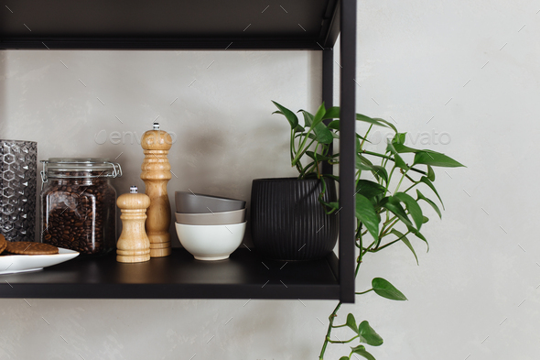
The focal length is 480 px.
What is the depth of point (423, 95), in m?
0.898
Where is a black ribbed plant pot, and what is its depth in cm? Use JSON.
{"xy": [292, 219], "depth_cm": 75.1}
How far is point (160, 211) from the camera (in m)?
0.810
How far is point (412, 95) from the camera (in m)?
0.898
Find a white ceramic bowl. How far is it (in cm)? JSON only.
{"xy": [210, 240], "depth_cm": 76.0}
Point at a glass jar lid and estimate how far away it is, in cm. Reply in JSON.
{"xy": [79, 169], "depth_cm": 78.1}
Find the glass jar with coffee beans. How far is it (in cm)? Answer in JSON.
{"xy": [79, 204], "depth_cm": 77.3}
